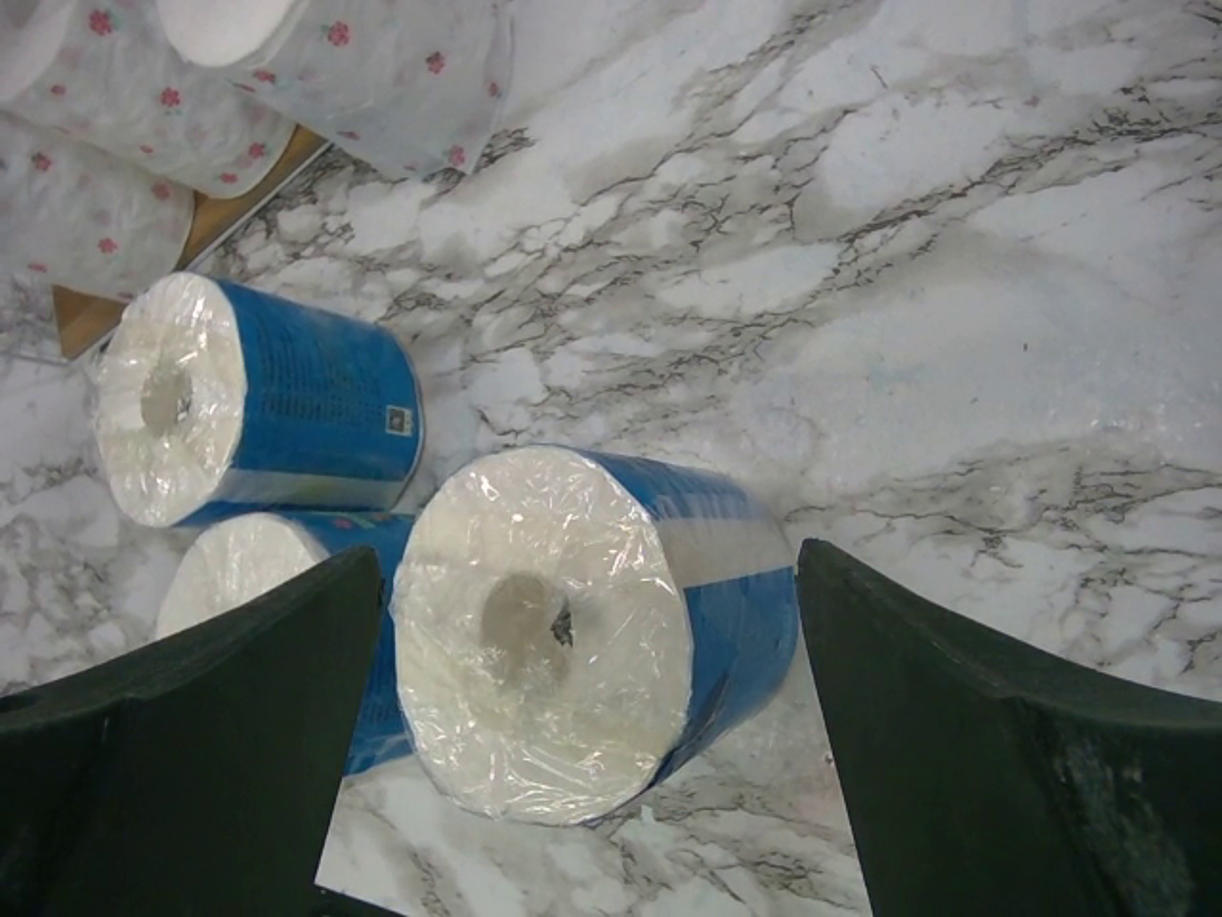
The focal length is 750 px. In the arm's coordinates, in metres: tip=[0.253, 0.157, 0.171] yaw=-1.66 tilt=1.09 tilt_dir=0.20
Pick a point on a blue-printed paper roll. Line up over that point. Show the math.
Blue-printed paper roll: at (256, 553)
Where the gripper would land: (731, 562)
Error right in the picture ~ -0.175 m
Error up in the picture ~ 0.006 m
Picture right, in the arm's axes = (cos(yaw), sin(yaw)) = (cos(-1.66), sin(-1.66)) = (-0.089, -0.996)
Picture up, in the arm's axes = (-sin(yaw), cos(yaw)) = (0.996, -0.089)
Move = error right * picture right + error up * picture up = -0.175 * (-0.089, -0.996) + 0.006 * (0.996, -0.089) = (0.022, 0.174) m
Target = tip + move = (0.253, 0.157) + (0.022, 0.174) = (0.275, 0.331) m
Length of the move = sqrt(0.022**2 + 0.174**2) = 0.175 m
Already lined up (within 0.02 m)? 0.175 >= 0.02, so no
